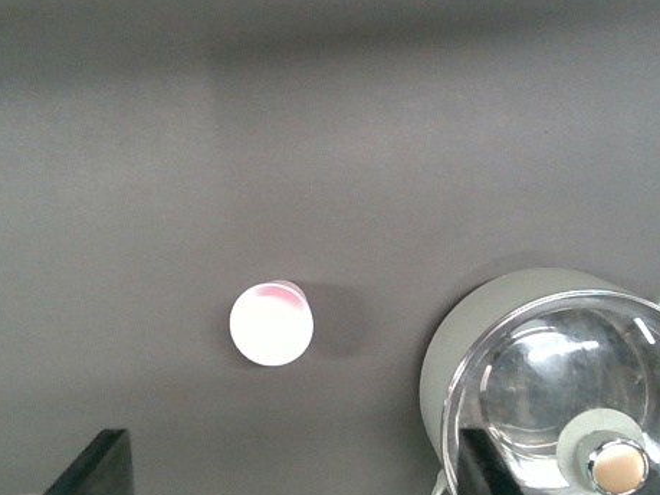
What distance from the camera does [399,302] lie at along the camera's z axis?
1.927ft

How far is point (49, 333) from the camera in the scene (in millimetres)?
594

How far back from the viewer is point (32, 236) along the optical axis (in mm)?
588

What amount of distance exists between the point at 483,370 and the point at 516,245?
0.14 meters

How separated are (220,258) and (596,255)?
0.39 m

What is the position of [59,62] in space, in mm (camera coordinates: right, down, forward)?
(-283, -194, 575)

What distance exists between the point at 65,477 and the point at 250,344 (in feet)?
1.25

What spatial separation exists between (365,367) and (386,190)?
188 mm

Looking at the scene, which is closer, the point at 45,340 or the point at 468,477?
the point at 468,477

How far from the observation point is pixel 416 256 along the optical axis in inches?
22.98

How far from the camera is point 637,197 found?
576 mm

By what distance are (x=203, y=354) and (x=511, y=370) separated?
316mm

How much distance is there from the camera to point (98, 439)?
0.14m

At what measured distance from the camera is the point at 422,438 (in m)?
0.60

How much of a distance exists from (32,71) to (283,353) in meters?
0.40

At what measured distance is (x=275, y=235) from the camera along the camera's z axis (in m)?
0.58

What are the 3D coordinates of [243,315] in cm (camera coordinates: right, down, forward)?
(-7.9, 6.2, 50.6)

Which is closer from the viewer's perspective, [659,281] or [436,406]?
[436,406]

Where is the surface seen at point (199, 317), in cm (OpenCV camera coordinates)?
(-14.0, 7.4, 59.1)

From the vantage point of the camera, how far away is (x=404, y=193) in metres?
0.58

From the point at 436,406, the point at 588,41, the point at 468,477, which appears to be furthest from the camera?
the point at 588,41

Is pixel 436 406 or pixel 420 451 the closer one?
pixel 436 406

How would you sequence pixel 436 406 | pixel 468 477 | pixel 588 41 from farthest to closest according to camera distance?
pixel 588 41 > pixel 436 406 > pixel 468 477
